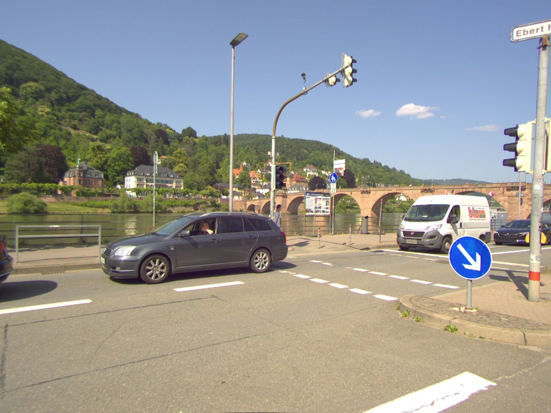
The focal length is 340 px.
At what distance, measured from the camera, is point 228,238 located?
8067 mm

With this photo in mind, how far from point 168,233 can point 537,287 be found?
7.71 m

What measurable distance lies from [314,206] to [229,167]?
8.43m

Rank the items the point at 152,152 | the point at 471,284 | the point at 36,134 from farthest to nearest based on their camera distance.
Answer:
1. the point at 152,152
2. the point at 36,134
3. the point at 471,284

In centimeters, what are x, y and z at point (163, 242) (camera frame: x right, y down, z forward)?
(-240, 73, 716)

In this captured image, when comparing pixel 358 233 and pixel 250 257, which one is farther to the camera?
pixel 358 233

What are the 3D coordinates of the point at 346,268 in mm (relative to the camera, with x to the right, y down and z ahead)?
(1918, 1612, 9304)

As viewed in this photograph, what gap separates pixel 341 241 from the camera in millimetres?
15880

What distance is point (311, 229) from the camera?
61.0 ft

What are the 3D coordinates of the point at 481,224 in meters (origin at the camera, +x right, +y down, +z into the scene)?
(9.48, 0.82, 16.15)

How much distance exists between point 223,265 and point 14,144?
8.22m

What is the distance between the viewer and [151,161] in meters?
13.6

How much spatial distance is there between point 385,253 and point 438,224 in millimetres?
3169

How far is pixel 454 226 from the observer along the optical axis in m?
14.7

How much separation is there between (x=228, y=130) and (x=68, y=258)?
636cm

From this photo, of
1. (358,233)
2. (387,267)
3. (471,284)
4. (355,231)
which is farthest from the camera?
(355,231)

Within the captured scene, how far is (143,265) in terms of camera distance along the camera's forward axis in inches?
276

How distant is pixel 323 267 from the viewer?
9249 millimetres

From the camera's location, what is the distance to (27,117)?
33.7 feet

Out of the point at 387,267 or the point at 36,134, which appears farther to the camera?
the point at 36,134

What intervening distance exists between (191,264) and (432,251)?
33.4ft

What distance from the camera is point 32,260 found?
8469mm
